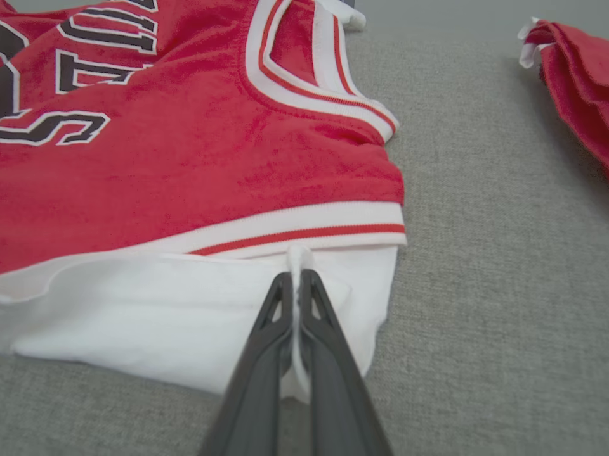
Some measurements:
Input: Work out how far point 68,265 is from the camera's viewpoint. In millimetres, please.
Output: I'd say 110 mm.
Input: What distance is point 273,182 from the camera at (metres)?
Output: Roughly 0.136 m from the viewpoint.
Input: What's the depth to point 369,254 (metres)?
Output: Depth: 0.121 m.
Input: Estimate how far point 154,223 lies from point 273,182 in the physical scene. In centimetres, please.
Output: 5.2 cm or so.
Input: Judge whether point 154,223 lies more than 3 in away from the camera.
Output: yes
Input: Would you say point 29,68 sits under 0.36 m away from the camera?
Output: yes
